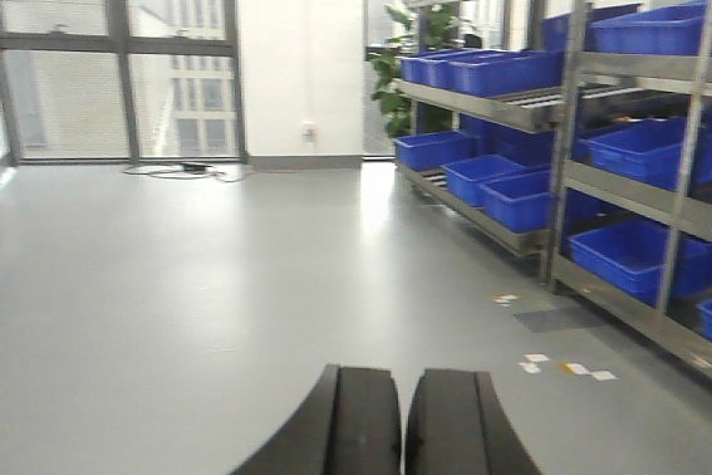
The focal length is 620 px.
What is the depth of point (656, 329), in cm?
201.2
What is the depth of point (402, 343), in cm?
211.5
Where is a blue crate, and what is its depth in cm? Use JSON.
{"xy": [486, 163], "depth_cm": 343.0}
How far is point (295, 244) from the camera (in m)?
3.112
